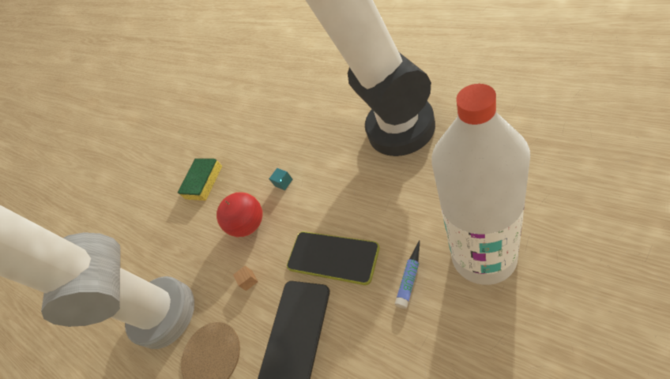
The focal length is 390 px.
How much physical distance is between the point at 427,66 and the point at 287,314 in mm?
547

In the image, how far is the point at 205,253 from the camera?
721mm

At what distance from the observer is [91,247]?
0.531m

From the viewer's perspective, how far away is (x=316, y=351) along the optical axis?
557mm

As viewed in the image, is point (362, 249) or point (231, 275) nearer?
point (362, 249)

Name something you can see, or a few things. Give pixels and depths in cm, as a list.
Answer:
- marker (408, 279): 55.5 cm
- coaster (211, 353): 60.5 cm
- sponge (200, 179): 79.1 cm
- bottle (482, 187): 34.8 cm

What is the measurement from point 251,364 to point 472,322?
0.320 meters

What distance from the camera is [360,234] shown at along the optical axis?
25.11 inches

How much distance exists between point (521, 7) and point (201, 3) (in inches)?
38.60

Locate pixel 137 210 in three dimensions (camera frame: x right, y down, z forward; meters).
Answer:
(-0.423, 0.045, 0.844)

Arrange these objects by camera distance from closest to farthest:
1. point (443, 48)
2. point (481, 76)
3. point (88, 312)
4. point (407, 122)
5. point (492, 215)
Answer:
point (492, 215)
point (88, 312)
point (407, 122)
point (481, 76)
point (443, 48)

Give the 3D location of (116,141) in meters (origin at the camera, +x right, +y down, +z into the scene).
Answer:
(-0.561, -0.123, 1.013)

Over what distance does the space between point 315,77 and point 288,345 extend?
1.898 feet

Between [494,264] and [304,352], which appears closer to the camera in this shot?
[494,264]

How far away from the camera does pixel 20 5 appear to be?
194.4 centimetres

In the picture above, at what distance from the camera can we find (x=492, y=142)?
328 millimetres

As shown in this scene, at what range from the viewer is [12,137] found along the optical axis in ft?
3.968

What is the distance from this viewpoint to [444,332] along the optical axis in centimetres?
51.9
